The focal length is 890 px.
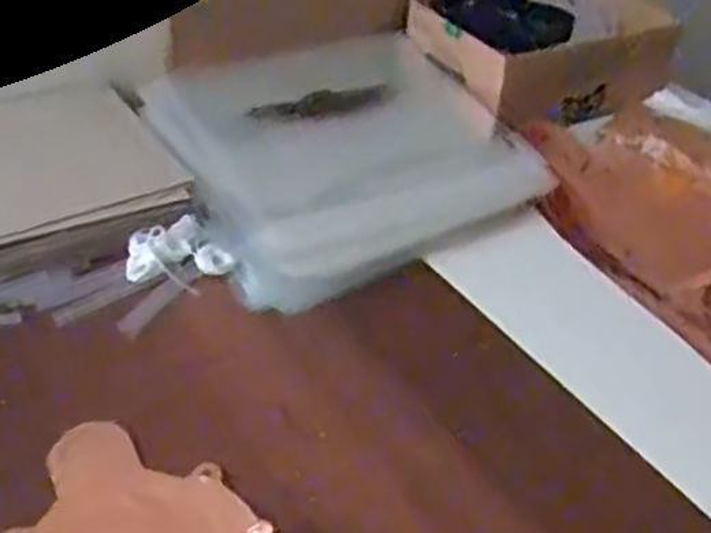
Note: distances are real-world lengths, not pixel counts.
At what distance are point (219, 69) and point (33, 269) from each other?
22.0cm

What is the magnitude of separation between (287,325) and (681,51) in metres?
0.550

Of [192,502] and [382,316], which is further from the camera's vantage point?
[382,316]

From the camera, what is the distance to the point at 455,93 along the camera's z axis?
638 millimetres

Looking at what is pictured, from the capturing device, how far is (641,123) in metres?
0.642

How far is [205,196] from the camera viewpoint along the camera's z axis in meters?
0.550

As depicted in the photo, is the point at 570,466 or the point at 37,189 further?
the point at 37,189

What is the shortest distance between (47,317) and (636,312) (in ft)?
1.113

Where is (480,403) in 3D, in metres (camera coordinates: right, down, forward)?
(0.065, 0.071, 0.462)

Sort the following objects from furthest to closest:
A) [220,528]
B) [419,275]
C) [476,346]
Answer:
[419,275] → [476,346] → [220,528]

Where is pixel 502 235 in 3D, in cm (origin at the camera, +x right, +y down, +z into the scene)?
(9.3, -2.0, 56.5)

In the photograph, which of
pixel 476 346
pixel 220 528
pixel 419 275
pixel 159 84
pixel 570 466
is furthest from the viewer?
pixel 159 84

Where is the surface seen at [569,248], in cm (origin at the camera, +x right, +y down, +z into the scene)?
(13.5, -1.2, 56.3)

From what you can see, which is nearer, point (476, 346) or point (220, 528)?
point (220, 528)

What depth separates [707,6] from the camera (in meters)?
0.820

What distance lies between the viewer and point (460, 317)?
51.2cm

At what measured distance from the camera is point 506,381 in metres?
0.471

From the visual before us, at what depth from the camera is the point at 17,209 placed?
539 mm

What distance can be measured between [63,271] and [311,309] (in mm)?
149

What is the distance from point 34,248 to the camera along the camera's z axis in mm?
525

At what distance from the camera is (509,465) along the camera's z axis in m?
0.436

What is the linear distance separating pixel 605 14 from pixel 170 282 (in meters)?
0.437

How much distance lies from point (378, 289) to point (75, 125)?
24.0cm
